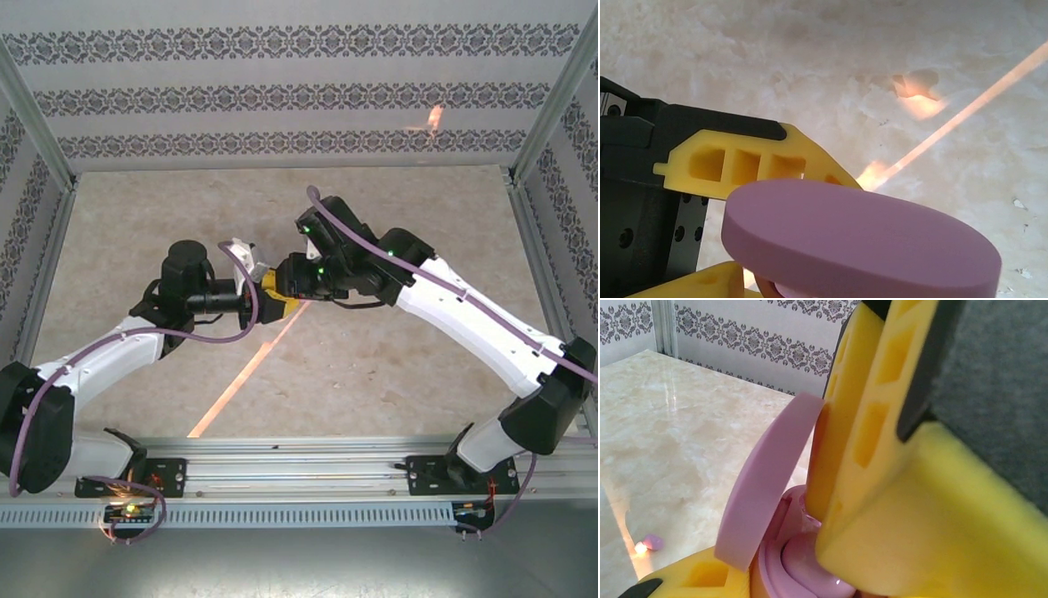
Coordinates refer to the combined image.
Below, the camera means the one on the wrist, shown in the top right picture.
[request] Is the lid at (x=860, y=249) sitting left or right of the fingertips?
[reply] Right
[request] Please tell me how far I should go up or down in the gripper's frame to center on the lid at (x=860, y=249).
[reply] Up: 27 mm
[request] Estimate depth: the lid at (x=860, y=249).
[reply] 64 mm
